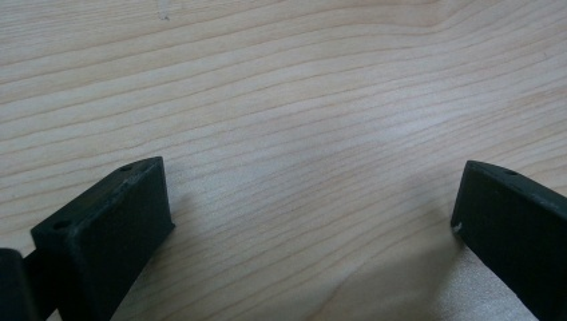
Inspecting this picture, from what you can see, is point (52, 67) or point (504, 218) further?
point (52, 67)

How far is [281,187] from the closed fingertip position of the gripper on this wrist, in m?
0.016

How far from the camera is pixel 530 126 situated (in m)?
0.114

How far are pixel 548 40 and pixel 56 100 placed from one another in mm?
215

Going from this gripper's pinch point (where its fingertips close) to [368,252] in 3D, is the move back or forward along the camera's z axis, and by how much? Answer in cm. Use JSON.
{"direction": "back", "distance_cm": 2.0}

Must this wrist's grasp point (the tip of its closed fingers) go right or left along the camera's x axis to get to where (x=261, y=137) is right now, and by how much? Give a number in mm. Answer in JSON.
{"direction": "left", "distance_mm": 18}

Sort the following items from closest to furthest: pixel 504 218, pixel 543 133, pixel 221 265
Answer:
pixel 504 218 → pixel 221 265 → pixel 543 133

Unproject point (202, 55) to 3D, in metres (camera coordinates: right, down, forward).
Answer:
(-0.035, -0.046, 0.125)

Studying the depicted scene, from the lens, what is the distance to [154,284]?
0.289ft

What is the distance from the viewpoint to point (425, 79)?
4.82 inches

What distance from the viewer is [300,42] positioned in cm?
13.0

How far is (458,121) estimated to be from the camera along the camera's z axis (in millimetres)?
114

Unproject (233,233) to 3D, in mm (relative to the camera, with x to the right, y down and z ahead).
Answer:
(-16, 24, 95)

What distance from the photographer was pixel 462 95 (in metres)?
0.119

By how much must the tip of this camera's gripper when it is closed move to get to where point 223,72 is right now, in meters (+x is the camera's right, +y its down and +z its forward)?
(-0.035, -0.044, 0.008)

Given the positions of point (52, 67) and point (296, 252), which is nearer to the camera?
point (296, 252)

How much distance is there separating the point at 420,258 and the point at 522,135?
0.067 m

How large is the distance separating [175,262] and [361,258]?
59mm

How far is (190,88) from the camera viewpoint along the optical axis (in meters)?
0.118

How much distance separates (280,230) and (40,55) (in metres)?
0.126

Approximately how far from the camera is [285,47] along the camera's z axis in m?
0.128

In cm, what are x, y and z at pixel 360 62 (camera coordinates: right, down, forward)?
(3.3, -4.3, 12.6)

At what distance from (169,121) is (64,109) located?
4.2 cm

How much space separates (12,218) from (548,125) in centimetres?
19.8

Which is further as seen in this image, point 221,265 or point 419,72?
point 419,72

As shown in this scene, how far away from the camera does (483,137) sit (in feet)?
0.365

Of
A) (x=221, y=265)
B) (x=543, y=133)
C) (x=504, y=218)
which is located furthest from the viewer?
(x=543, y=133)
